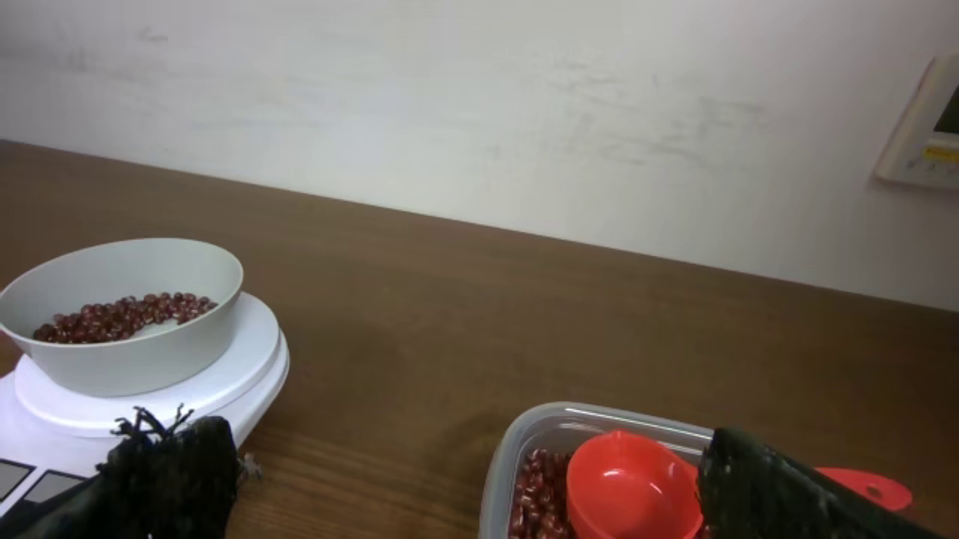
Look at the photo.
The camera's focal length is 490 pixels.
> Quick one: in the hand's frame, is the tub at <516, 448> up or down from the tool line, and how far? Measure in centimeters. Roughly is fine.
down 10
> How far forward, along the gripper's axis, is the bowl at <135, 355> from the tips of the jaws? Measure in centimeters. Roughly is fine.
13
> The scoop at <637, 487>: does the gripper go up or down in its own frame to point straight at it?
down
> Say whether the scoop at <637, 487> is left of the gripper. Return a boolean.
False
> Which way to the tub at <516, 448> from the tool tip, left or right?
right
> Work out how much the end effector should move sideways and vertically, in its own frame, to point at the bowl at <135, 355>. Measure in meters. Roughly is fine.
left 0.18 and down 0.07
